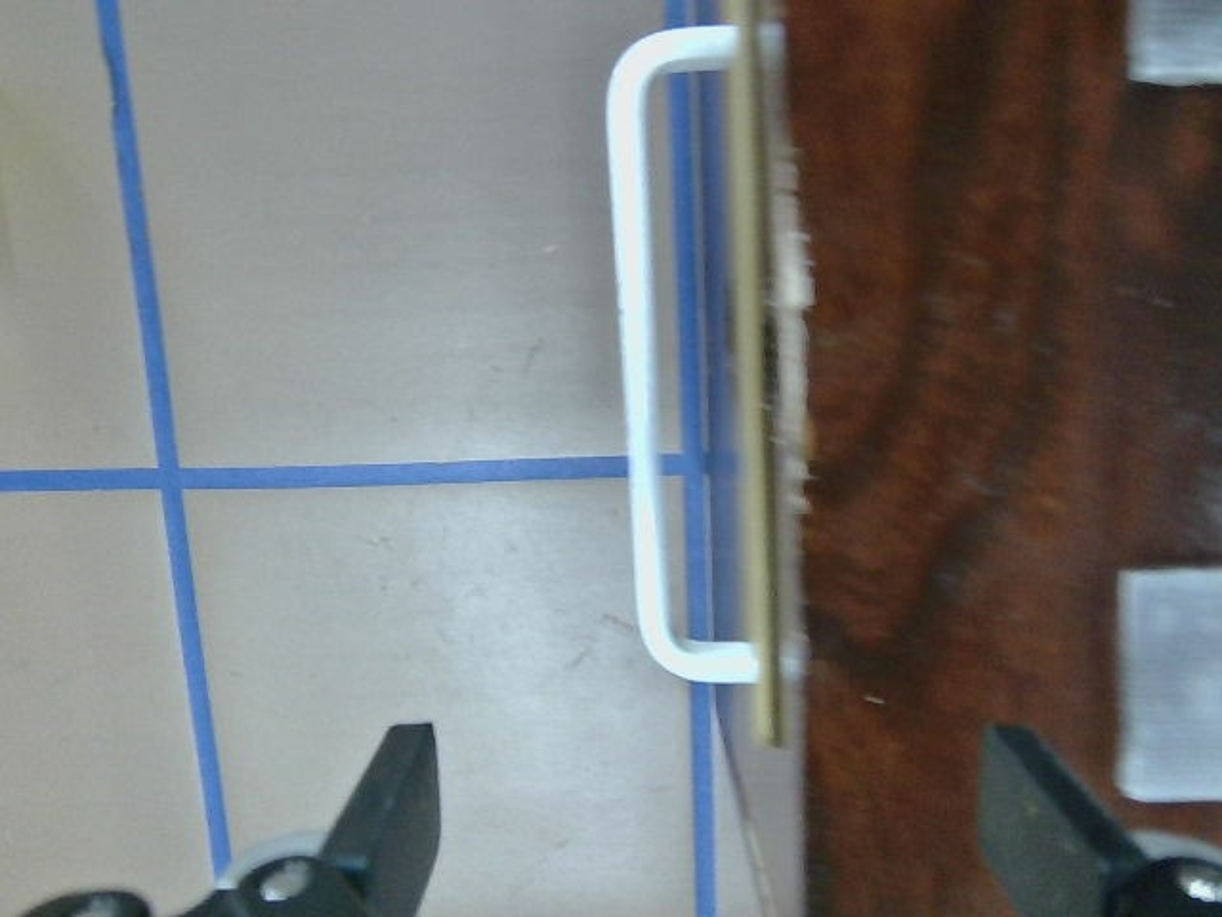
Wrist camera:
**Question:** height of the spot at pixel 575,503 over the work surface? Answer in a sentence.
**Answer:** Its height is 0.0 in.

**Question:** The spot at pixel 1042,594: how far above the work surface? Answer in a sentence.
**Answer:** Its height is 8.1 in.

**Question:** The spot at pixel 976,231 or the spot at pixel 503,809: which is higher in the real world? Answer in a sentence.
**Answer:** The spot at pixel 976,231 is higher.

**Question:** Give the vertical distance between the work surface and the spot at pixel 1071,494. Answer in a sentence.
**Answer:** Its height is 8.1 in.

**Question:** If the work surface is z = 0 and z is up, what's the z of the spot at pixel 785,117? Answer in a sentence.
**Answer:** Its height is 8.2 in.

